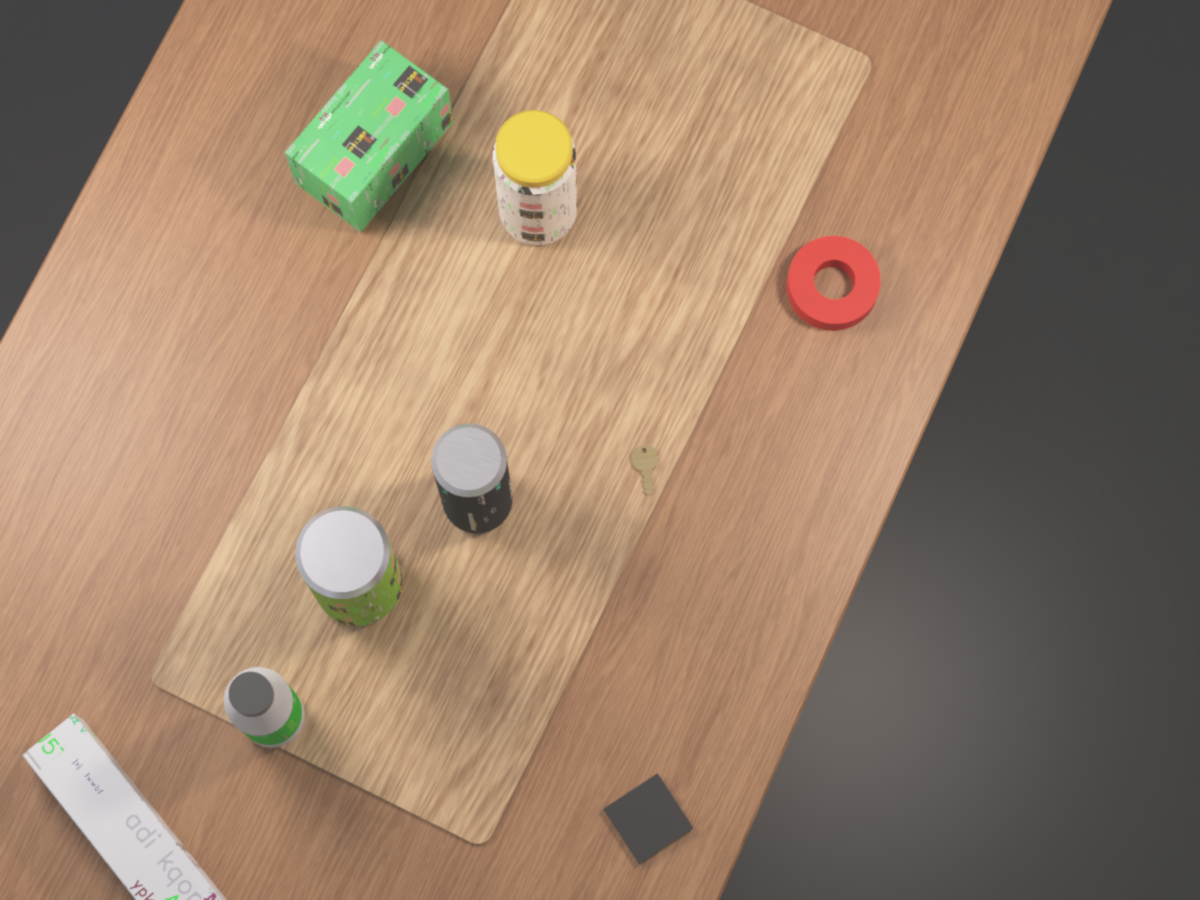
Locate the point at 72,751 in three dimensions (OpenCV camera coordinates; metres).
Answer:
(-0.380, 0.217, 1.722)

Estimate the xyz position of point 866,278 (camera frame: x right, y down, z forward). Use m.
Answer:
(0.204, -0.131, 1.826)

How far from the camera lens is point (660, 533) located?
1.798 m

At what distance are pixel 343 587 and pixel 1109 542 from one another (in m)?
1.113

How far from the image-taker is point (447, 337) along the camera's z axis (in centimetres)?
183.1

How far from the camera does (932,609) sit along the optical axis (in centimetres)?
249.7

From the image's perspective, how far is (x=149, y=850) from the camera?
1.706m

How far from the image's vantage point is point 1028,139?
1.873 meters

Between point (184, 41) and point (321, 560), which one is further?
point (184, 41)

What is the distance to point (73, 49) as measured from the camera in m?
2.643

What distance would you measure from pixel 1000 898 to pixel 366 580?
3.347 feet

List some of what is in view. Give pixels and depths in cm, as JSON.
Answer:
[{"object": "bottle", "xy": [264, 707], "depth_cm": 164.3}]

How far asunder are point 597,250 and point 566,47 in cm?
17.0

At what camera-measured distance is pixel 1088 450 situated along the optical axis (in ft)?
8.327

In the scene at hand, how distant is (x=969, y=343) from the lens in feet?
8.418

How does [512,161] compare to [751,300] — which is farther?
[751,300]

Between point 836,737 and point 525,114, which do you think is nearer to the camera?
point 525,114

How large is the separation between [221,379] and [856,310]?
0.487 metres
